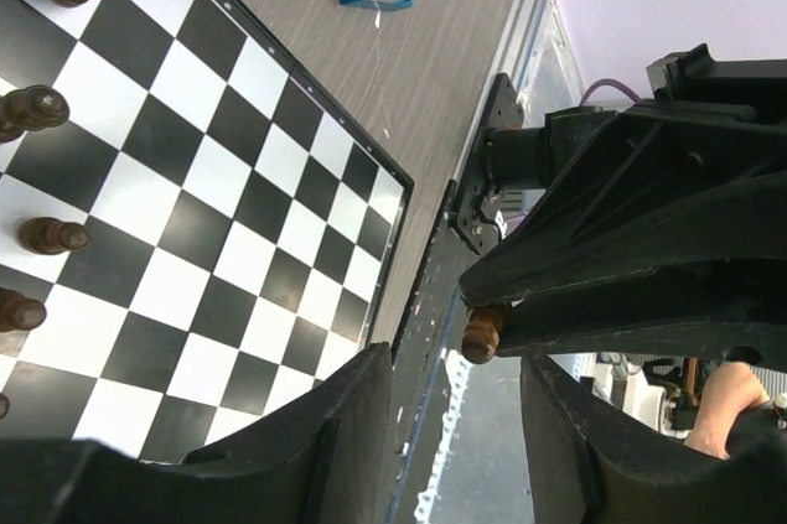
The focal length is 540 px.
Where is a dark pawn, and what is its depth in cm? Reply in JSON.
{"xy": [4, 312], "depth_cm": 18.5}
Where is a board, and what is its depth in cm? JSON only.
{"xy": [233, 191], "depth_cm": 28.6}
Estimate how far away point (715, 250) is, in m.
0.13
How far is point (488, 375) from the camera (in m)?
0.60
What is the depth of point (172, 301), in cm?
25.9
